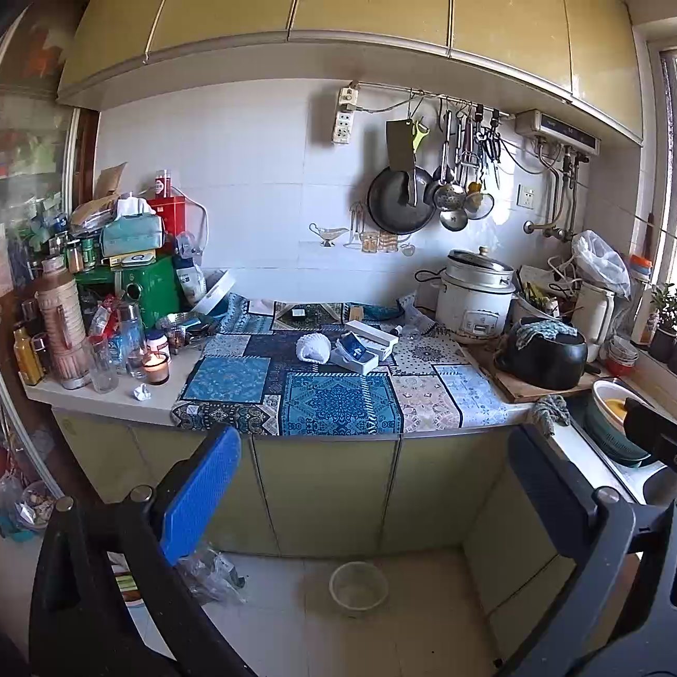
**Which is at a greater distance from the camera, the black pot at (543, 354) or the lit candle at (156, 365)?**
The black pot

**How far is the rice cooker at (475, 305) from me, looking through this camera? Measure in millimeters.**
About 915 mm

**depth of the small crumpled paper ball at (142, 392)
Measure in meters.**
About 0.566 m

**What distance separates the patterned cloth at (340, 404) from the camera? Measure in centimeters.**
About 66.4 cm

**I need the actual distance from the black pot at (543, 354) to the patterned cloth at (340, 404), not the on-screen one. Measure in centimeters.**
About 51.0 cm

